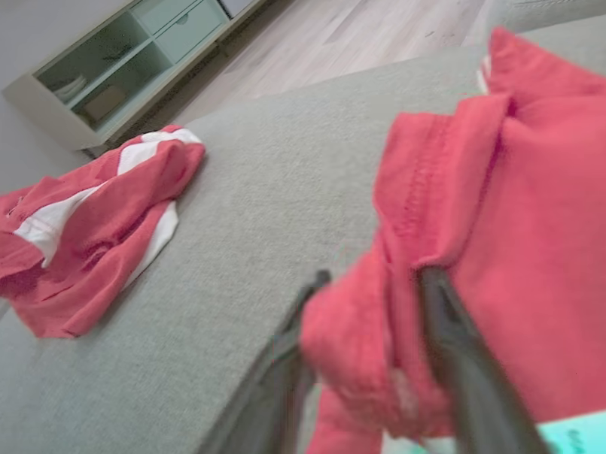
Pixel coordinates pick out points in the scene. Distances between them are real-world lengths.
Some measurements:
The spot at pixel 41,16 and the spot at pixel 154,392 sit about 2.31 meters from each other.
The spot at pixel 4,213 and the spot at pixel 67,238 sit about 0.08 meters from each other.
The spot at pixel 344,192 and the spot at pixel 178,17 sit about 2.16 meters from each other.
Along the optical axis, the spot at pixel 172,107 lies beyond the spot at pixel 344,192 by 2.02 meters.
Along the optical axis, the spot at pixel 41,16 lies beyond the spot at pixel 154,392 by 1.73 meters.
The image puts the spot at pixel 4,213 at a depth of 0.34 meters.
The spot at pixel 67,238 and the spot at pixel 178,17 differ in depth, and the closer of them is the spot at pixel 67,238.
